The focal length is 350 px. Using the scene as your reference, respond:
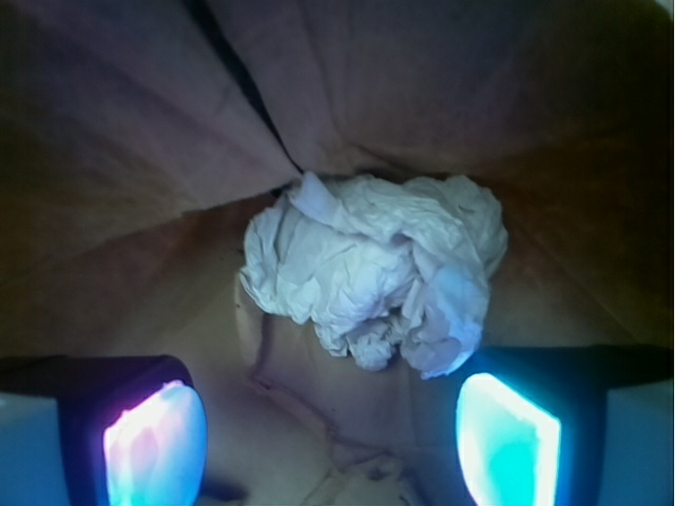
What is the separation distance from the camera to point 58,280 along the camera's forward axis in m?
0.09

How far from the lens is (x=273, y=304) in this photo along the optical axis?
0.09 metres

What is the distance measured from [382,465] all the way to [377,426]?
10 millimetres

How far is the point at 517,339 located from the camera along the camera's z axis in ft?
0.33

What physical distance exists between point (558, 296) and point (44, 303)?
0.15 meters

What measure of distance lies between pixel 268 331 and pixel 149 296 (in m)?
0.04

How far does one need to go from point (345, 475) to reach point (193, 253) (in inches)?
3.19

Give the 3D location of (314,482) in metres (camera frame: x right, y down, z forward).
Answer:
(-0.002, 0.062, 0.094)

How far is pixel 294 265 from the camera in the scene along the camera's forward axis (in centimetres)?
8.4

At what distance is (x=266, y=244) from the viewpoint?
86mm

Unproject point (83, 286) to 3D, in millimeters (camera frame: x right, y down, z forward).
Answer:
(-70, 8, 100)

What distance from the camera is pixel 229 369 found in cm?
10.5

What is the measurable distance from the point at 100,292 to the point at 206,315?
0.03m

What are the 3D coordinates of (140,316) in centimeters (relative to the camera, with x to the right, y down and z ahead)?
(-5.8, 1.9, 11.0)

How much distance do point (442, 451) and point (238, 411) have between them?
0.06 meters

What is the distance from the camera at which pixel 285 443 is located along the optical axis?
9.7 centimetres

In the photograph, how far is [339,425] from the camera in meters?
0.10

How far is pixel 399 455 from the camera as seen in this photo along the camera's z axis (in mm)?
94
